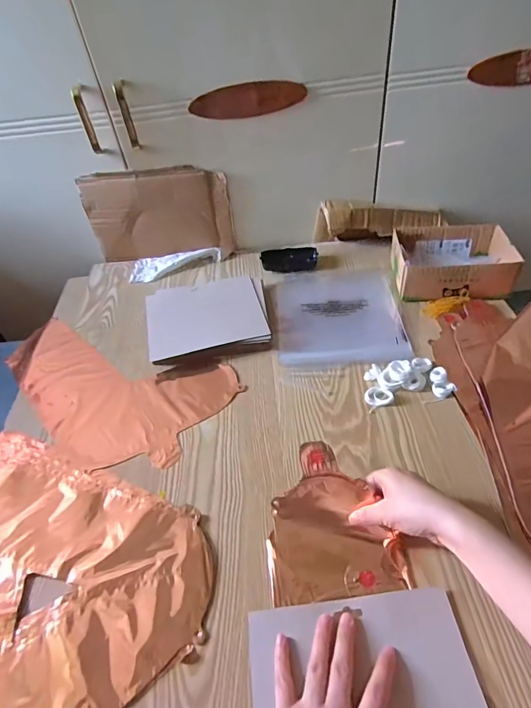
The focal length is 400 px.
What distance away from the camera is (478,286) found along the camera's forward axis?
65.9cm

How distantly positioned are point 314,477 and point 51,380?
1.470 feet

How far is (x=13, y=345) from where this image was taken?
2.494 feet

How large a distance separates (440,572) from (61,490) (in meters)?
0.45

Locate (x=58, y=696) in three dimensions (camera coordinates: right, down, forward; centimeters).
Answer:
(-18.9, 31.2, 36.5)

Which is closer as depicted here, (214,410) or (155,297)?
(214,410)

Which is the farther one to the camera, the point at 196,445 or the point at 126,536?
the point at 196,445

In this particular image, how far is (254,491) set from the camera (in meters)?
0.48

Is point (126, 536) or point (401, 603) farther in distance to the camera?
point (126, 536)

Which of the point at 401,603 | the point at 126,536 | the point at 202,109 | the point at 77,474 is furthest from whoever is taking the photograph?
the point at 202,109

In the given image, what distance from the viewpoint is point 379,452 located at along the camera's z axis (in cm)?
50.5

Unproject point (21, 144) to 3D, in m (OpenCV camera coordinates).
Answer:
(-0.582, -0.498, 0.954)

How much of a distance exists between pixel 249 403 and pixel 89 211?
534mm

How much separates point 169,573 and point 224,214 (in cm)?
64.6

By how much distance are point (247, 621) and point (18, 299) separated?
3.319 ft

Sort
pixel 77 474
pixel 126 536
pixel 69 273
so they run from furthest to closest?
pixel 69 273
pixel 77 474
pixel 126 536

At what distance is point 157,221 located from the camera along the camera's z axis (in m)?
0.83

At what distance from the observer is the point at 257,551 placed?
0.43 m

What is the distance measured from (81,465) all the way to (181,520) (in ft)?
0.55

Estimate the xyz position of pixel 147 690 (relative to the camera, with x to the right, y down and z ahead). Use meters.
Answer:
(-0.107, 0.306, 0.364)

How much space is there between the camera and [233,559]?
0.43 metres

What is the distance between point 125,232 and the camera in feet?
2.75

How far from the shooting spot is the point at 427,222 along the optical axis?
80.4 centimetres
